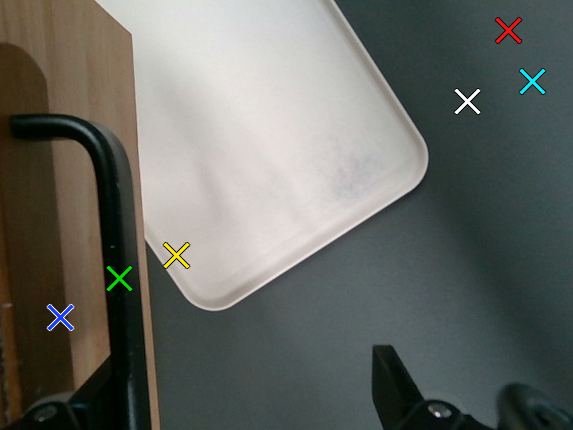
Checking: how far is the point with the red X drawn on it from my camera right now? 14 inches
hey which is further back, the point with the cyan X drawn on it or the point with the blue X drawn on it the point with the cyan X drawn on it
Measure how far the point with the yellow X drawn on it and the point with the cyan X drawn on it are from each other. 14 inches
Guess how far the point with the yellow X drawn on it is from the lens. 15 inches
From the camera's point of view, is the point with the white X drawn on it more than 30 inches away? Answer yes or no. no
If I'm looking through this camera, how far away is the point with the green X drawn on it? 4 inches
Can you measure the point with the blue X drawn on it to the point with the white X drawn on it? 14 inches
